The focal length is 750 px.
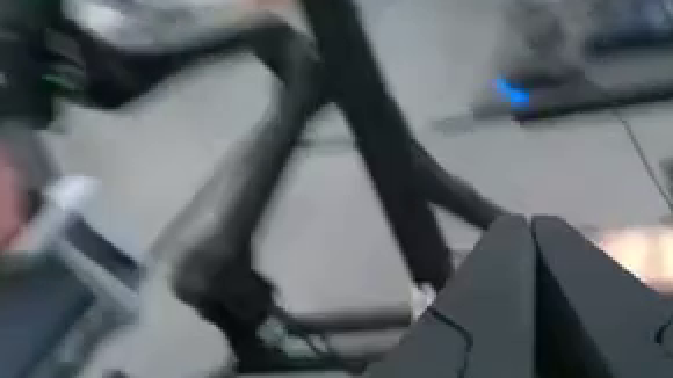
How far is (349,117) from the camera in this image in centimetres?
61.3

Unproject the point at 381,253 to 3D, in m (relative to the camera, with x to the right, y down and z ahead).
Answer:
(0.157, 0.207, 2.476)

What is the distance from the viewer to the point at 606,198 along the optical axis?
6.995 ft

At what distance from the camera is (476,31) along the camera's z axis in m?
3.448

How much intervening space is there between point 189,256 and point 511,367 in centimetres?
76.3

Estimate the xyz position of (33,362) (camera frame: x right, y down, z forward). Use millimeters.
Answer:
(-602, 348, 1692)

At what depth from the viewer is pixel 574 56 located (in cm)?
98.7

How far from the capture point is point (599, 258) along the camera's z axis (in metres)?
0.086

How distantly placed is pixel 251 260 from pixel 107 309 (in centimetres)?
114.4

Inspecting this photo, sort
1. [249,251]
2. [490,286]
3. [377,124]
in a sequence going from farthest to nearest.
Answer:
[249,251] > [377,124] > [490,286]

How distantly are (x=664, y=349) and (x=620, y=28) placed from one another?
990 mm

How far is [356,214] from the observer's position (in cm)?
272.5

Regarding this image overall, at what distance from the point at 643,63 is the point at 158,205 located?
2.631 meters

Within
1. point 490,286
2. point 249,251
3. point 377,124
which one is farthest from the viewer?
point 249,251

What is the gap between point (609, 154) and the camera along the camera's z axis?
90.52 inches

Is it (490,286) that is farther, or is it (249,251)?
(249,251)

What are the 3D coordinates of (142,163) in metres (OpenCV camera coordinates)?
(-0.883, -0.130, 3.726)

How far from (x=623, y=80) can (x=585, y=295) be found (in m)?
0.913

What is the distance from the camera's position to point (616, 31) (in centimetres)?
96.4

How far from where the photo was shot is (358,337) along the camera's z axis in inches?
32.82

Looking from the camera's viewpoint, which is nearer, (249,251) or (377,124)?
(377,124)

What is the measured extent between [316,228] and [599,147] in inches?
40.84
